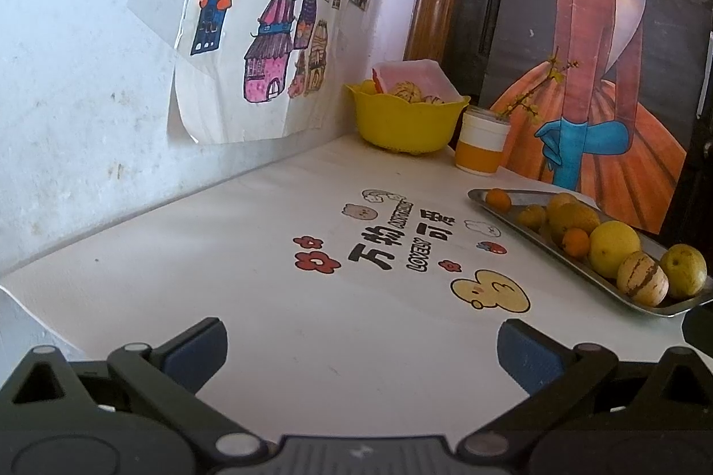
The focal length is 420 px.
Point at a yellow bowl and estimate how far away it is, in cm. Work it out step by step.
Pixel: (392, 123)
Opposite edges: (356, 111), (454, 127)
Span in the image = √((454 - 356)² + (127 - 111)²) = 99 px
Physical span ≈ 16.7 cm
Depth = focal length · physical span / span in the image = 420 · 16.7 / 99 = 70.8 cm
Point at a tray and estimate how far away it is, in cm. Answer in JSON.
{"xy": [528, 233], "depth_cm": 40.2}
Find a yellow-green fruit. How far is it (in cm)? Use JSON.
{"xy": [614, 238], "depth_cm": 33.4}
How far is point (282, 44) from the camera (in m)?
0.405
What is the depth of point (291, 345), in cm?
19.4
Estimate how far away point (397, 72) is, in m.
0.673
